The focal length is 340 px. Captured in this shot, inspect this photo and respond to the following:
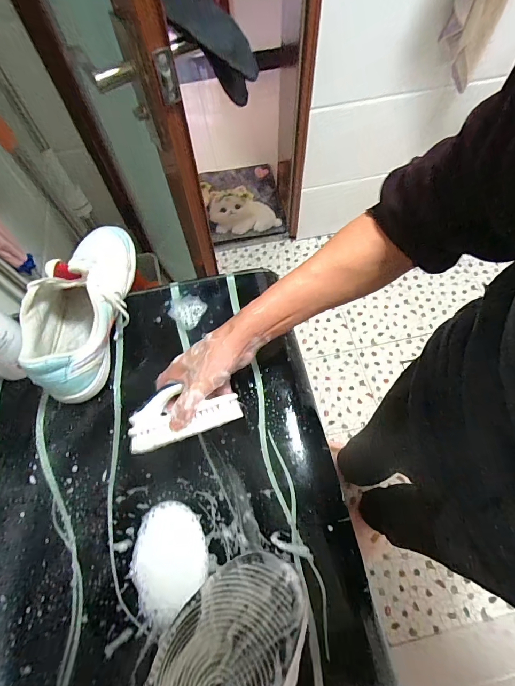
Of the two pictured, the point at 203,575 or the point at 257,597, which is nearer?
the point at 257,597

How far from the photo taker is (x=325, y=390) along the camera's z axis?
1.286 meters

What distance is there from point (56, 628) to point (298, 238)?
1.467 m

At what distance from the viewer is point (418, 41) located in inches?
36.91

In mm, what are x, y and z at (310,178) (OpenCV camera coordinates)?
(201, -620, 1288)

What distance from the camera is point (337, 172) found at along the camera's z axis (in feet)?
4.362

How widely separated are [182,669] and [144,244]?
1221 millimetres

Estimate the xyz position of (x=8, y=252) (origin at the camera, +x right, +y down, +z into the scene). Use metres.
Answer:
(-0.481, -0.176, 0.658)

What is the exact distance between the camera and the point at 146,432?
0.383 meters

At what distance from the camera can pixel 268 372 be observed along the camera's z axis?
1.594 ft

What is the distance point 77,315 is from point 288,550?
0.432m

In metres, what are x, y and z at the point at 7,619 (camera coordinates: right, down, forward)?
(-0.279, 0.309, 0.381)

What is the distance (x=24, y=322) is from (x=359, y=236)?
0.412m

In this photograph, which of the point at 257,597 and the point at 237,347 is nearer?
the point at 257,597

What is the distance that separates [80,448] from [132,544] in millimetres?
165

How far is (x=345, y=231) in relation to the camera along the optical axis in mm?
376

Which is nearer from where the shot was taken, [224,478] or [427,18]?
[224,478]

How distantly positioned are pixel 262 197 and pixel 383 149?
0.562 meters

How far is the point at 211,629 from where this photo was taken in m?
0.293

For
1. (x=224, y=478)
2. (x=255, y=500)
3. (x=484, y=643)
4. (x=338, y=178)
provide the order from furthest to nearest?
(x=338, y=178) > (x=484, y=643) > (x=224, y=478) > (x=255, y=500)

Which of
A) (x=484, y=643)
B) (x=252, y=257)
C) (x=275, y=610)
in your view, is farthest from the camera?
(x=252, y=257)

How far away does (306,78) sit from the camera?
1019mm

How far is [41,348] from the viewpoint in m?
0.448
